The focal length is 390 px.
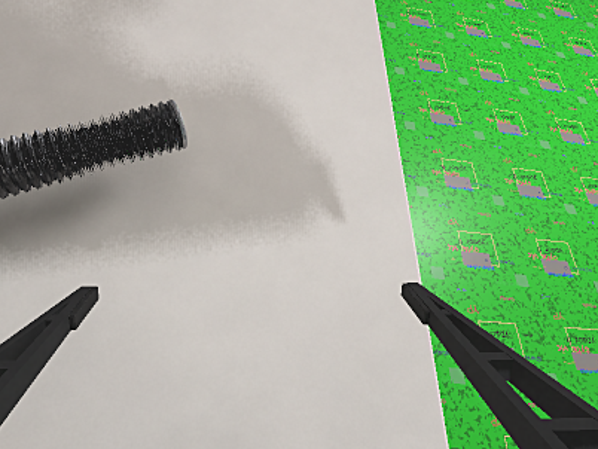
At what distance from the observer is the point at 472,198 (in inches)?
45.16

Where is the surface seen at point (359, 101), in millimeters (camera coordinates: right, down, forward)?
(31, -65, 204)

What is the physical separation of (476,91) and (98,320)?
58.08 inches

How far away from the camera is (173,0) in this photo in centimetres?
20.2

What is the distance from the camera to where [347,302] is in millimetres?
157

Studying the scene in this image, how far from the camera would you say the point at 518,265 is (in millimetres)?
1089

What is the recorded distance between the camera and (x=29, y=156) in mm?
115

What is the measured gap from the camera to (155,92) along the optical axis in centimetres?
17.4

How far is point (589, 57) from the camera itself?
63.08 inches

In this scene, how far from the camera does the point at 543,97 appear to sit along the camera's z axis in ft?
4.669

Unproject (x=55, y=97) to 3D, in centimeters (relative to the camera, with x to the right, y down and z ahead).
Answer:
(-10.9, -5.7, 16.0)

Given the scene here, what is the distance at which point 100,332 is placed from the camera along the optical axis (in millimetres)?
129

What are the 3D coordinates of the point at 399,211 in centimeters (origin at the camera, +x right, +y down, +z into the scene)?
(4.4, -0.6, 18.1)
